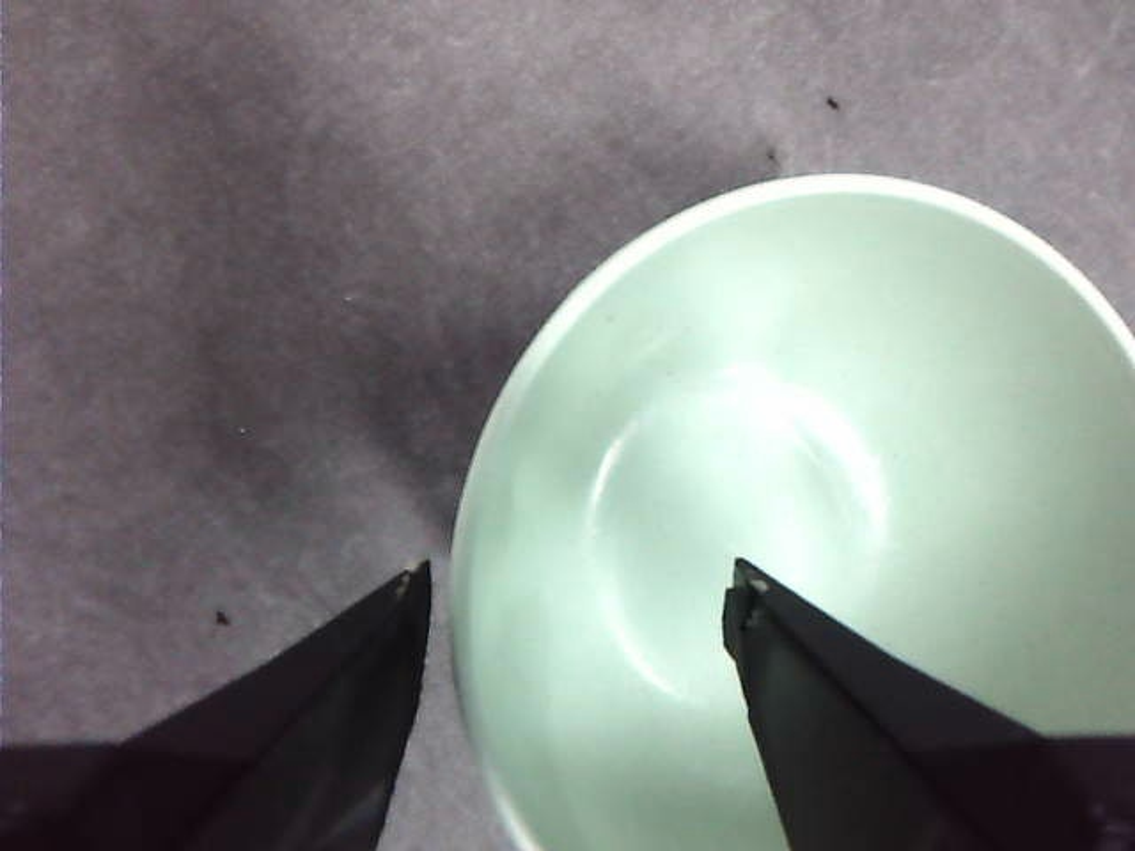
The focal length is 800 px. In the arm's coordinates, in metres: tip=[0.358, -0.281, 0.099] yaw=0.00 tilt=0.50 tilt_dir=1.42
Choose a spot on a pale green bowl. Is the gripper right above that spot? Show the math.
Pale green bowl: pixel (845, 382)
Going straight down, the gripper lands at: (560, 573)
Offset right in the picture ≈ 0.074 m
Offset up in the picture ≈ 0.048 m
Picture right, in the arm's axes = (cos(yaw), sin(yaw)) = (cos(0.00), sin(0.00)) = (1.000, 0.000)
Picture up, in the arm's axes = (-sin(yaw), cos(yaw)) = (0.000, 1.000)
Move = offset right * picture right + offset up * picture up = 0.074 * (1.000, 0.000) + 0.048 * (0.000, 1.000) = (0.074, 0.048) m
Target = tip + move = (0.358, -0.281) + (0.074, 0.048) = (0.432, -0.233) m
Distance to move = sqrt(0.074^2 + 0.048^2) = 0.088 m
Lined up (within 0.02 m)? 0.088 >= 0.02, so no
